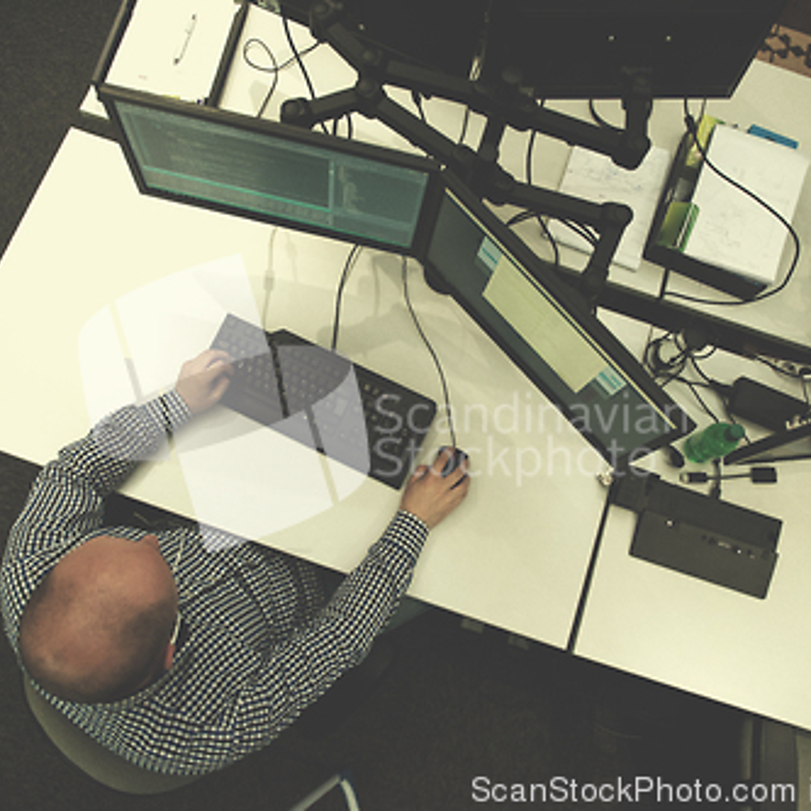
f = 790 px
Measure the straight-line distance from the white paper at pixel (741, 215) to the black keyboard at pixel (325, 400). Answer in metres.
0.89 m
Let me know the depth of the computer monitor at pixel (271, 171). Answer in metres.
1.27 m
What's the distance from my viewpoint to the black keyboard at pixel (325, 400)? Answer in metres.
1.46 m
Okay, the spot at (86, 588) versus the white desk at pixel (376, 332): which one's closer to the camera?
the spot at (86, 588)
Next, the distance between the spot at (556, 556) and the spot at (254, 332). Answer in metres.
0.70 m
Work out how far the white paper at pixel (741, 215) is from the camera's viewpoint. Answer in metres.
1.53 m
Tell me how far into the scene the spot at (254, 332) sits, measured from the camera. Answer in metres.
1.49 m
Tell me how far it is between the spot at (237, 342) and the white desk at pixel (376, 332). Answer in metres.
0.27 m
